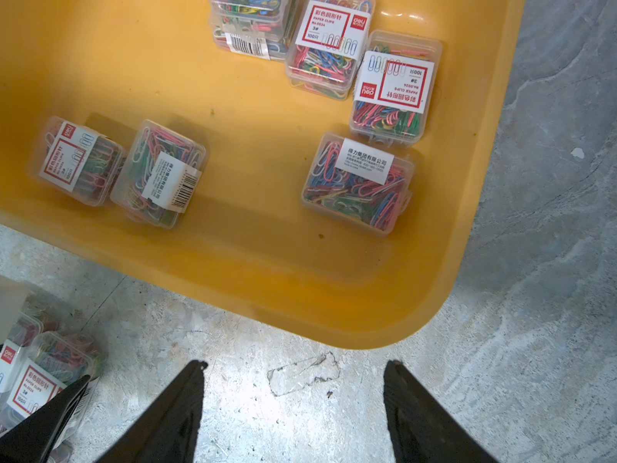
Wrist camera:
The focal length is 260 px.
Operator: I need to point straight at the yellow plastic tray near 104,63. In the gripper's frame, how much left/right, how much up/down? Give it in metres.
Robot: Move the gripper 0.173 metres to the left and 0.108 metres up.
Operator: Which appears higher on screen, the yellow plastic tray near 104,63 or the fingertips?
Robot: In the frame, the yellow plastic tray near 104,63 appears higher than the fingertips.
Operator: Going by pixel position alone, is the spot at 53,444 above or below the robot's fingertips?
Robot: The spot at 53,444 appears below the robot's fingertips in the image.
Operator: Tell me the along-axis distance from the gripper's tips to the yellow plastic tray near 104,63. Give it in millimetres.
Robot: Looks like 214 millimetres.
